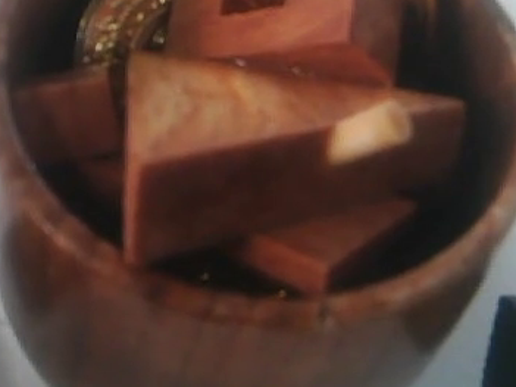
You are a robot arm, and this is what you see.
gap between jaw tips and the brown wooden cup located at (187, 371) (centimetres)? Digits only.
4.5
